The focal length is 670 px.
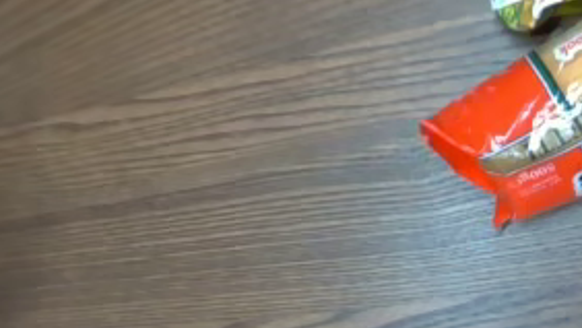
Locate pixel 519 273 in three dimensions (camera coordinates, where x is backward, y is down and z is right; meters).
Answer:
(-0.383, 0.061, 0.128)

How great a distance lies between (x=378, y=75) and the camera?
420mm

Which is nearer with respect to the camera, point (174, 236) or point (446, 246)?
point (446, 246)

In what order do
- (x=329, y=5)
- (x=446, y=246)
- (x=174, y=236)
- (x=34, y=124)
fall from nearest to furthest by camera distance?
(x=446, y=246), (x=329, y=5), (x=174, y=236), (x=34, y=124)

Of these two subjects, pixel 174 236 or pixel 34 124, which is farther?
pixel 34 124

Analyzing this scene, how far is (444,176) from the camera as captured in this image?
401mm

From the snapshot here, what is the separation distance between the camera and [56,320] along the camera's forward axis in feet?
1.66

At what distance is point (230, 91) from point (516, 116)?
20.9 cm

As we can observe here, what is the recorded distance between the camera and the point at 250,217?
0.45 m

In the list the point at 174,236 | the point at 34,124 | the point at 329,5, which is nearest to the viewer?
the point at 329,5

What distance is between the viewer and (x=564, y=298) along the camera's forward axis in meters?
0.37

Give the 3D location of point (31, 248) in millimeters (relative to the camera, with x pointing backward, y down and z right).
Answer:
(-518, 63, -196)

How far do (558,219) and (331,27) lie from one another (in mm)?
181

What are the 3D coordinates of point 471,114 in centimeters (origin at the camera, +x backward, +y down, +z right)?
(-32.6, -2.5, 8.8)

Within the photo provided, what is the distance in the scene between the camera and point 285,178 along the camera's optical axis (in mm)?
440

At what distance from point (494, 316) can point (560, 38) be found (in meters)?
0.16

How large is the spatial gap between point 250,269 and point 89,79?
0.634 feet

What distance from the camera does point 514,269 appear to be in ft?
1.26

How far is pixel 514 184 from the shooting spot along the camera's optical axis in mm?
326

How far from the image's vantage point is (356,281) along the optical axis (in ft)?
1.38

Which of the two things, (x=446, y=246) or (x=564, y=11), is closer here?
(x=564, y=11)

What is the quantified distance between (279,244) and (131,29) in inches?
7.75
